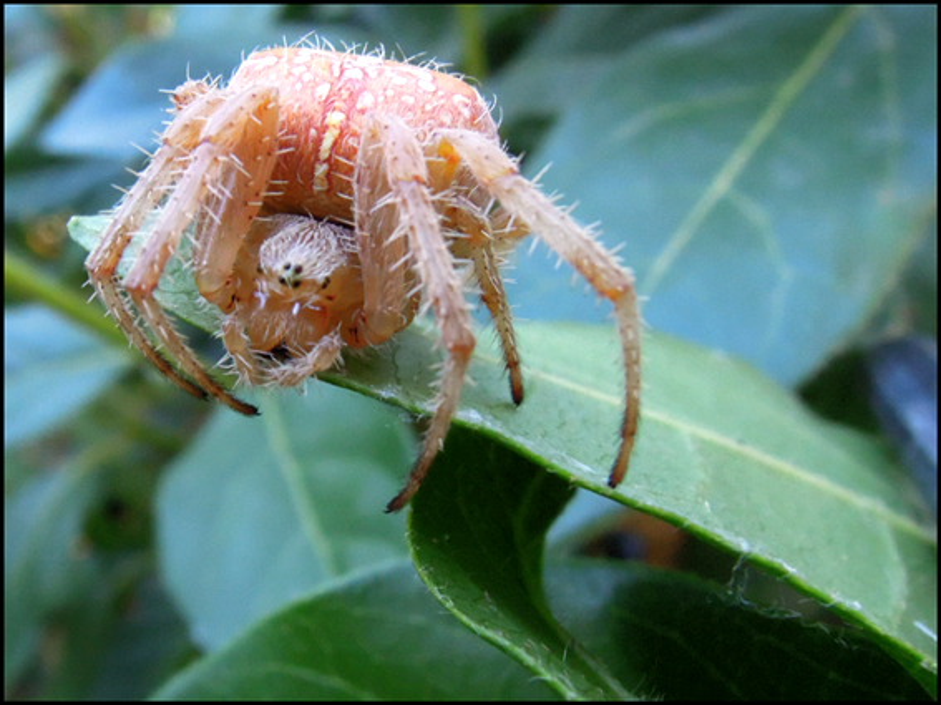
distance from camera to the green leaf at (702, 466)	4.4cm
